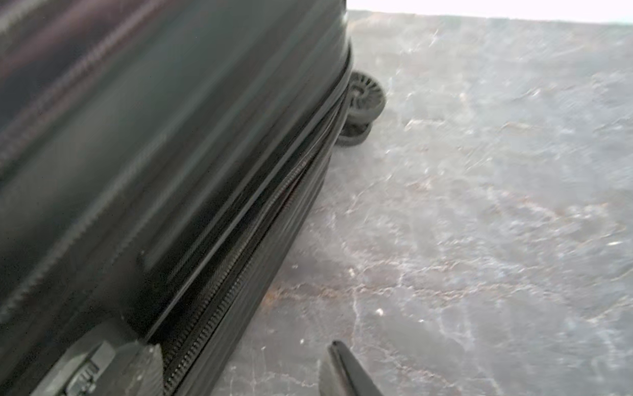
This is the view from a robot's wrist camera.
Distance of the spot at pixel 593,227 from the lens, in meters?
0.310

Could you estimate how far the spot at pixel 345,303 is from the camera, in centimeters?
25.8

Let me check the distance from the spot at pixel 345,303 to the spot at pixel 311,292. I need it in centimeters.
2.4

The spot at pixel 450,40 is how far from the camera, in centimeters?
44.1

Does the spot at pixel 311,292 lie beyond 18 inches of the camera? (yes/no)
No

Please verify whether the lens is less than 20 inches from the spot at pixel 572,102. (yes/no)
Yes

